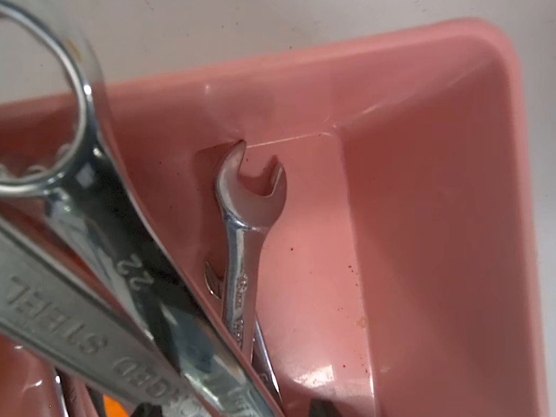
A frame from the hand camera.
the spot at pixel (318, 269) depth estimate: 17 cm.
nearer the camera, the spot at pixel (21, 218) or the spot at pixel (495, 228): The spot at pixel (21, 218).
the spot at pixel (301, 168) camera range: 16 cm.
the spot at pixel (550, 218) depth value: 19 cm.
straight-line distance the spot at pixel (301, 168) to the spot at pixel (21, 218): 12 cm.
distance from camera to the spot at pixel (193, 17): 15 cm.
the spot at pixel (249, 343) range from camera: 14 cm.
